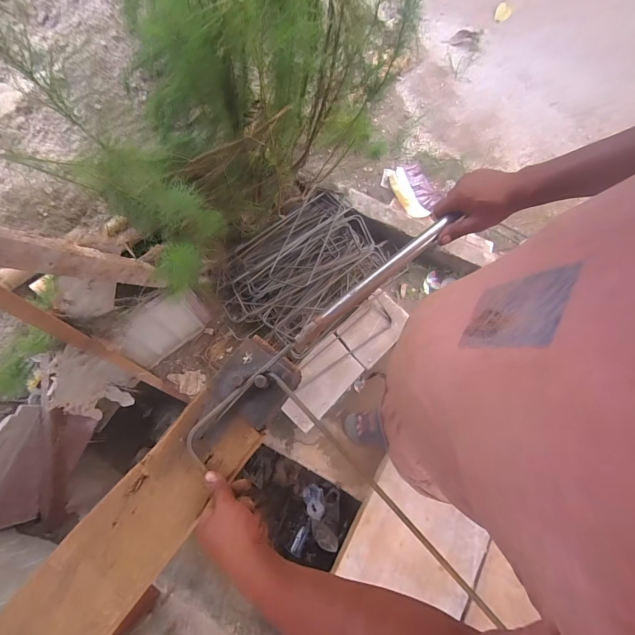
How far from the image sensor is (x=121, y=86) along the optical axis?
3.191ft

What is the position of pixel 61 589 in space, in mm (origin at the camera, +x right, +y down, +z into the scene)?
(-302, 320, 401)

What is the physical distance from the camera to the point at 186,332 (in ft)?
4.255

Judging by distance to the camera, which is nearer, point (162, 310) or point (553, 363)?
point (553, 363)

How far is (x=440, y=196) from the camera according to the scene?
1513mm

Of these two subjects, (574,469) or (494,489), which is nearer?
(574,469)

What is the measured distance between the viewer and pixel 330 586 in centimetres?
34.4

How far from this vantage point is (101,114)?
38.26 inches

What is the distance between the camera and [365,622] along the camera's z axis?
318mm

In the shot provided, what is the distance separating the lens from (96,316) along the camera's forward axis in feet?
2.960

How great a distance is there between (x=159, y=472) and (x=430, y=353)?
1.247 ft

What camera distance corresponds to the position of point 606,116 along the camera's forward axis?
1.521 meters

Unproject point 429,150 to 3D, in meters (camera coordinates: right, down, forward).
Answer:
(0.520, -0.779, 1.581)

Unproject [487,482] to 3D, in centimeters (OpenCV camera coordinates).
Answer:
(11.1, 10.8, 22.2)

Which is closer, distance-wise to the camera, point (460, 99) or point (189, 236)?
point (189, 236)

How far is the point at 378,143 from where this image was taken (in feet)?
5.103

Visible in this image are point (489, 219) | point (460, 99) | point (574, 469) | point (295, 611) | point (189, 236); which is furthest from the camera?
point (460, 99)

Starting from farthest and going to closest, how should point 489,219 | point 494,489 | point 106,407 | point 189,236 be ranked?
1. point 106,407
2. point 189,236
3. point 489,219
4. point 494,489

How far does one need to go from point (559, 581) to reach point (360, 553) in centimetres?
133.5

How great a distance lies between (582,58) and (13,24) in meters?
2.363

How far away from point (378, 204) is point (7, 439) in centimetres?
146.9

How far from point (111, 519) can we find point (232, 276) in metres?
0.950

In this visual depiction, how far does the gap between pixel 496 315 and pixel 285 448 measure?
3.760ft
